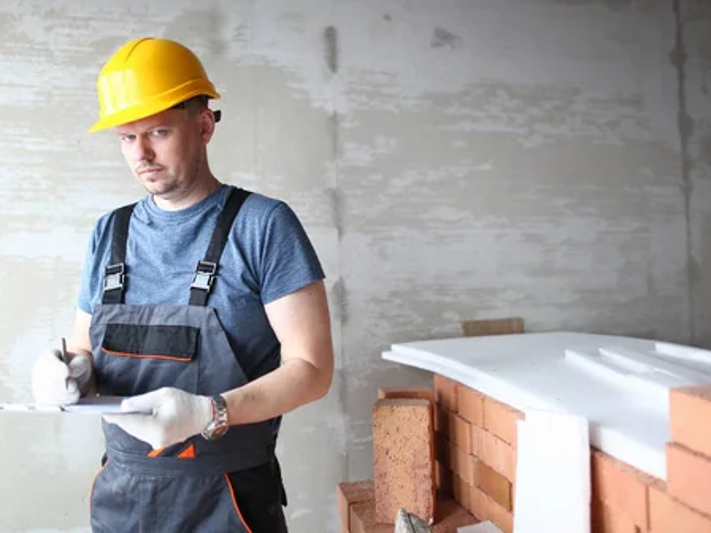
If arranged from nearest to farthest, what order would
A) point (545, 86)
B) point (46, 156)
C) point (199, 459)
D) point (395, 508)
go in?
1. point (199, 459)
2. point (395, 508)
3. point (46, 156)
4. point (545, 86)

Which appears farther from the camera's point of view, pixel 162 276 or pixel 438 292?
pixel 438 292

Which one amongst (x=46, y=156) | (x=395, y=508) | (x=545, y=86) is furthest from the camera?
(x=545, y=86)

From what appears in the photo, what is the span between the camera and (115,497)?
1476 mm

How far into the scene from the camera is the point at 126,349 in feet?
4.91

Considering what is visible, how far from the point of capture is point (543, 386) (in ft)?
5.76

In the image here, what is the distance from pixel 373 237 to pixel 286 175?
1.46ft

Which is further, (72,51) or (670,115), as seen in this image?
(670,115)

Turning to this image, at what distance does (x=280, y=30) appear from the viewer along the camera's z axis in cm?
264

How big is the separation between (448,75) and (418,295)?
0.97 meters

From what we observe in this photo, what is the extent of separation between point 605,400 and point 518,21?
75.9 inches

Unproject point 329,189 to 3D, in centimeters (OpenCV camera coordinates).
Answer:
(-11, -32, 266)

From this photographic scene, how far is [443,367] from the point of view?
2195 mm

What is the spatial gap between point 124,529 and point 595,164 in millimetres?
2464

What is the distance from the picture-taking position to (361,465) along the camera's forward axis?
2667mm

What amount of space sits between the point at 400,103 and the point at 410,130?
0.12m

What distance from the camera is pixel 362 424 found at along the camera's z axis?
2.67 m

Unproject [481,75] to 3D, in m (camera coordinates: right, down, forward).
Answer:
(0.55, -0.84, 2.85)

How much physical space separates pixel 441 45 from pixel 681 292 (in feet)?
5.20

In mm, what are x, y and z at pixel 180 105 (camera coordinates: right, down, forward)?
(-422, -387, 1519)

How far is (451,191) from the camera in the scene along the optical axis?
9.18 feet

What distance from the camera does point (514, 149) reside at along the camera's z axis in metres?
2.89

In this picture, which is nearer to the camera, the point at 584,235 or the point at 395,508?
the point at 395,508
